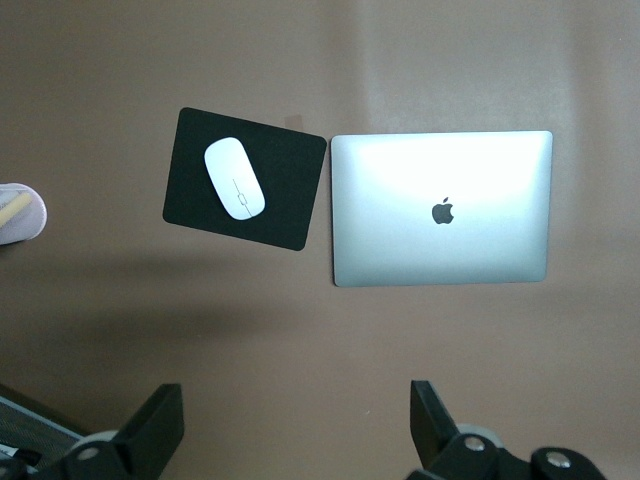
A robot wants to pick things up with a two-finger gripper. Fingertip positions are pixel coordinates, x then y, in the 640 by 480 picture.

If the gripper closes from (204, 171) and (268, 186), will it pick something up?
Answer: Yes

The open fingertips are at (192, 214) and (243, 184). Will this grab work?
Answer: No

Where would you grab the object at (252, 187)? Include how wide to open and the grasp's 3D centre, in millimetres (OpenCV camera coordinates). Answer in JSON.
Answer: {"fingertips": [[210, 189], [261, 168]], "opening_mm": 76, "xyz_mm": [-119, -90, 532]}

